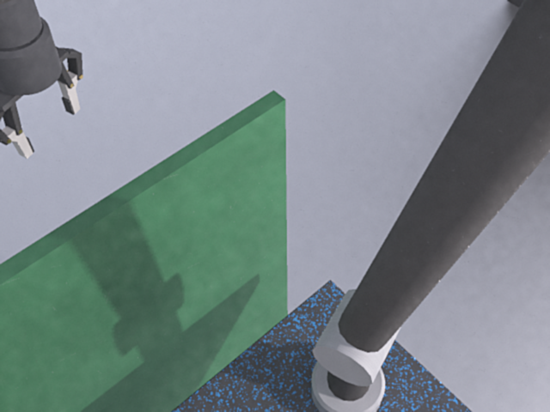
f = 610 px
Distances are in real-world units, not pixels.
distance pixel (476, 35) to pixel (409, 112):
0.47 m
sensor-to-pixel (198, 21) distance:
2.25 m
pixel (442, 263) to pixel (315, 374) dist:
0.36 m
estimated depth of pixel (518, 198):
1.76 m
pixel (105, 372) depth:
0.79 m
pixel (315, 374) depth estimate:
0.73 m
